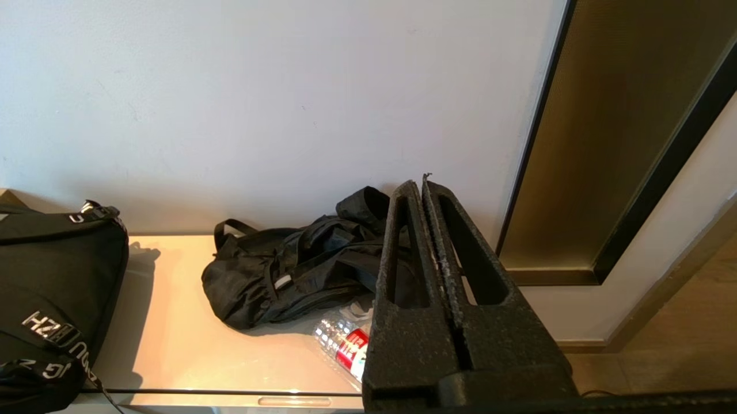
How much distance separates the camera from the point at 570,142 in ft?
2.141

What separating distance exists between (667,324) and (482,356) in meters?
1.968

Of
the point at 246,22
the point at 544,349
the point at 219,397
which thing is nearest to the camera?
the point at 544,349

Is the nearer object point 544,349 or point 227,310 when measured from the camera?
point 544,349

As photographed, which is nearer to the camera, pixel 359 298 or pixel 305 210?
pixel 359 298

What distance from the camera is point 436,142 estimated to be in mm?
653

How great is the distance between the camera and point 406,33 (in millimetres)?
517

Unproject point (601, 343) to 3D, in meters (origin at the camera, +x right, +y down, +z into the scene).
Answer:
(0.842, 0.479, 1.338)

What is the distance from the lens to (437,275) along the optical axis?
9.3 centimetres

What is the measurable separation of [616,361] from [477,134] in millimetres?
1350

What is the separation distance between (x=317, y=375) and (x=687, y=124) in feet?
2.488

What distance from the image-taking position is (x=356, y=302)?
645 mm

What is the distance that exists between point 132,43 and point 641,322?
1.494m

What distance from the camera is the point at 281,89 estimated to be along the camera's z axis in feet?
1.945

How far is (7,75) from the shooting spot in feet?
1.940

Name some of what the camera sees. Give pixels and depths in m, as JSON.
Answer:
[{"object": "plastic bottle", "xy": [346, 345], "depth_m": 0.598}]

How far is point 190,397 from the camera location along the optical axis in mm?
631

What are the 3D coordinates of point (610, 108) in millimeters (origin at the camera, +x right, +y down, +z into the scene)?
(391, -170, 598)
